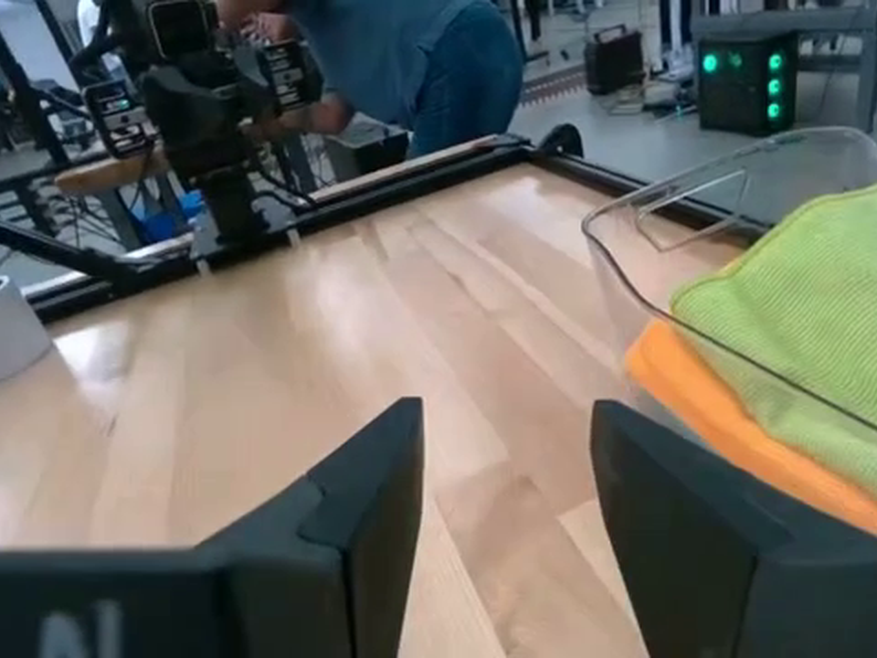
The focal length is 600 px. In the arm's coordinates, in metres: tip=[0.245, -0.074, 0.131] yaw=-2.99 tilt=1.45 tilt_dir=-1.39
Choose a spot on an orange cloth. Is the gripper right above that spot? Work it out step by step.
Orange cloth: pixel (669, 368)
Spot straight below the gripper: below the image
Offset right in the image: about 0.066 m
Offset up in the image: about 0.159 m
Image right, in the arm's axes = (cos(yaw), sin(yaw)) = (cos(-2.99), sin(-2.99)) = (-0.989, -0.151)
Image up, in the arm's axes = (-sin(yaw), cos(yaw)) = (0.151, -0.989)
Move = offset right * image right + offset up * image up = 0.066 * (-0.989, -0.151) + 0.159 * (0.151, -0.989) = (-0.041, -0.167) m
Goal = tip + move = (0.245, -0.074) + (-0.041, -0.167) = (0.204, -0.241) m
Length of the move = sqrt((-0.041)^2 + (-0.167)^2) = 0.172 m
Lined up (within 0.02 m)? 0.172 >= 0.02, so no
